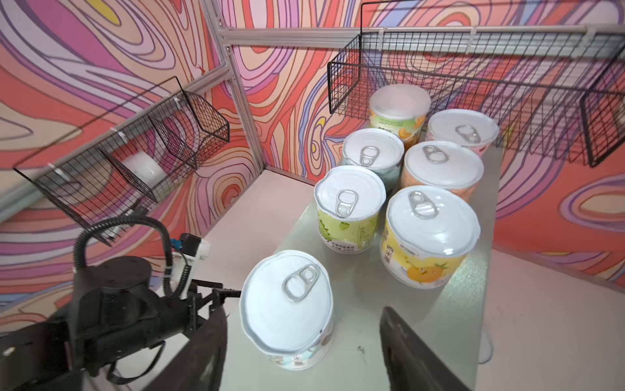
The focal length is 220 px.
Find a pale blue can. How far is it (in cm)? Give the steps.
Pixel: (287, 305)
Endpoints: (240, 310), (333, 310)
Apparent size = 333 - 240 = 93 px
Actual size ≈ 7.2 cm
Distance = focal length · actual size / apparent size = 220 · 7.2 / 93 = 17.0 cm
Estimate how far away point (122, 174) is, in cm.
52.1
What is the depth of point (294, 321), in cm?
16.4
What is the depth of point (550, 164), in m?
0.45
